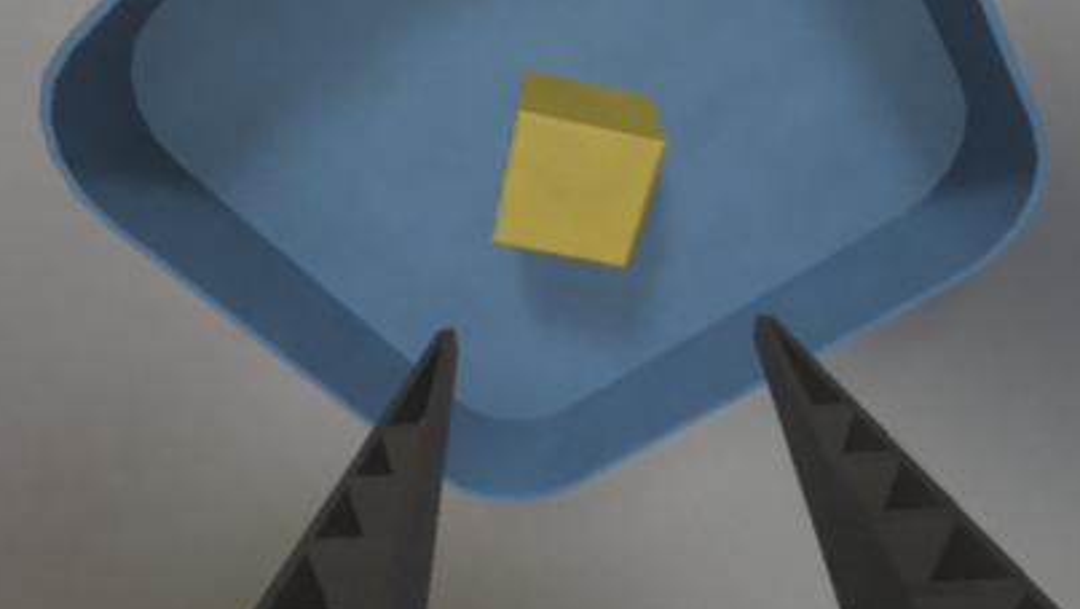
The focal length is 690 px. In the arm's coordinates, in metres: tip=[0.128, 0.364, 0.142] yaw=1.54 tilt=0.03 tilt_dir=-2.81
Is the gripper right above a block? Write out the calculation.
Block: at (577, 167)
Going straight down, the gripper lands at: (589, 162)
Offset right in the image ~ -0.003 m
Offset up in the image ~ -0.001 m
Image right, in the arm's axes = (cos(yaw), sin(yaw)) = (cos(1.54), sin(1.54)) = (0.031, 1.000)
Image up, in the arm's axes = (-sin(yaw), cos(yaw)) = (-1.000, 0.031)
Move = offset right * image right + offset up * image up = -0.003 * (0.031, 1.000) + (-0.001) * (-1.000, 0.031) = (0.001, -0.003) m
New position = tip + move = (0.128, 0.364) + (0.001, -0.003) = (0.129, 0.361) m
Distance to move = sqrt(0.001**2 + (-0.003)**2) = 0.003 m
Lined up (within 0.02 m)? 0.003 < 0.02, so yes
